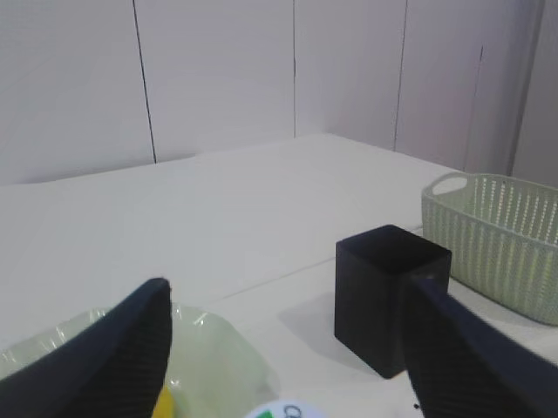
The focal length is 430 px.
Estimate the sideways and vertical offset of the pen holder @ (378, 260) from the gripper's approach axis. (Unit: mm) It's 81 mm right and 112 mm down in the gripper's frame.
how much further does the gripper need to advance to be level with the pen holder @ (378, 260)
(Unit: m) 0.222 m from the fingertips.
